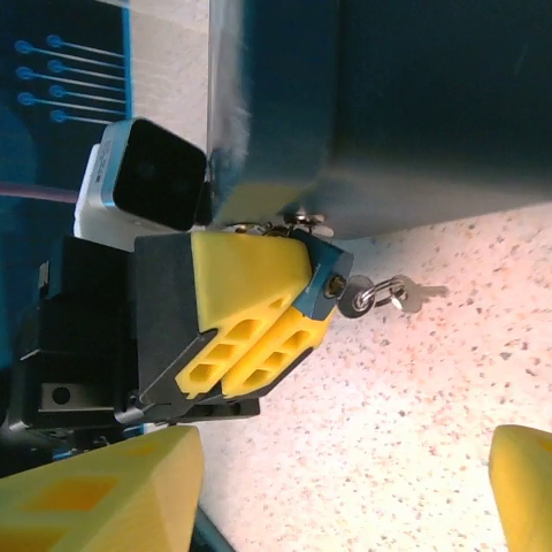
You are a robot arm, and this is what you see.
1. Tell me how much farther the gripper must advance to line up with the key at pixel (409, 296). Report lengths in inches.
Looks like 2.4 in.
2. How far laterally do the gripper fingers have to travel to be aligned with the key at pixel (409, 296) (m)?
Roughly 0.021 m right for the key at pixel (409, 296).
